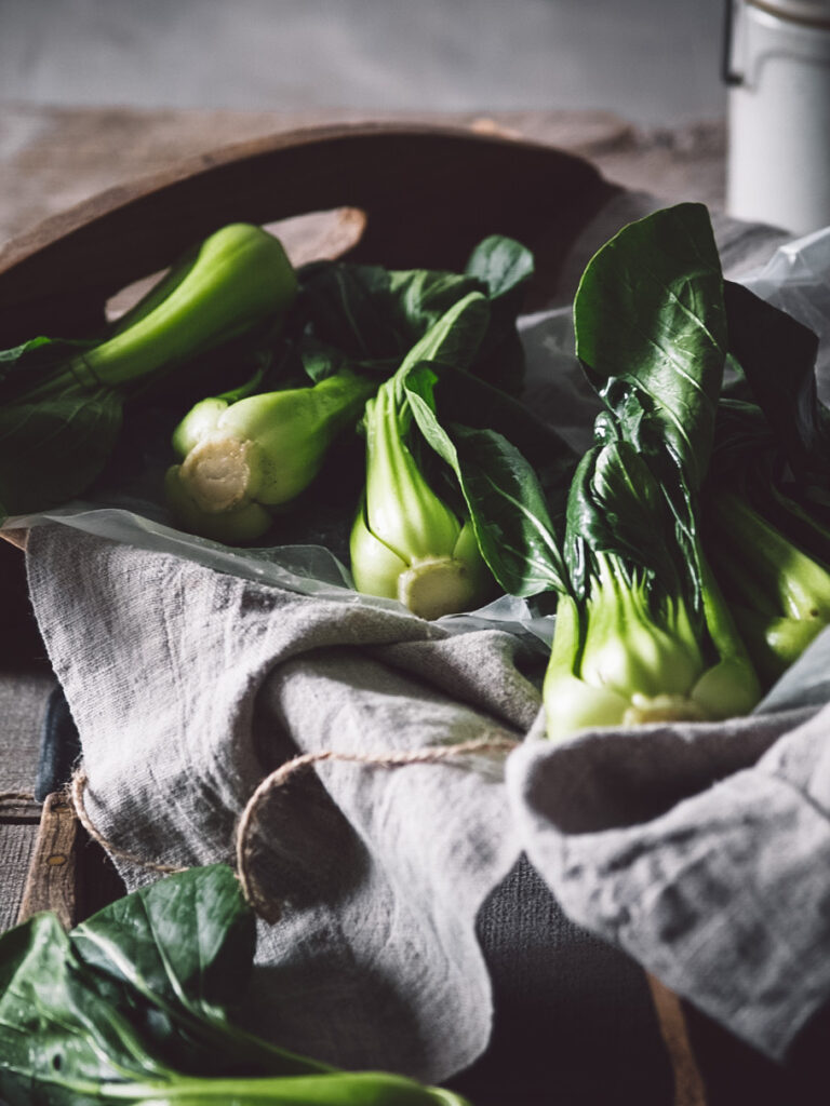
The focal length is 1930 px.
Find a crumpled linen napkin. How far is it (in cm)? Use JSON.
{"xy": [347, 824], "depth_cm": 53.0}
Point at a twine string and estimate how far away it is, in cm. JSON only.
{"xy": [271, 786], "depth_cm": 51.7}
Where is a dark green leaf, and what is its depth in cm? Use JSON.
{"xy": [657, 336], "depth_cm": 56.2}
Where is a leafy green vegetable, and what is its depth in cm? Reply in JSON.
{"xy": [645, 493], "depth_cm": 54.4}
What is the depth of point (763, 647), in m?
0.52
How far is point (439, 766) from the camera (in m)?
0.49
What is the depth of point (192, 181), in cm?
72.4
